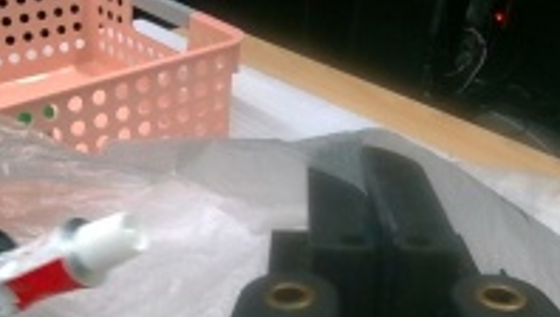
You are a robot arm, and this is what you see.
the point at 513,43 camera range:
2.016 metres
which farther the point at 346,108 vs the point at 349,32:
the point at 349,32
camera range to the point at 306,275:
0.075 metres
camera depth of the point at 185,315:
0.301 metres
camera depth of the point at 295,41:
1.633 metres
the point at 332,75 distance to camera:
0.617 metres
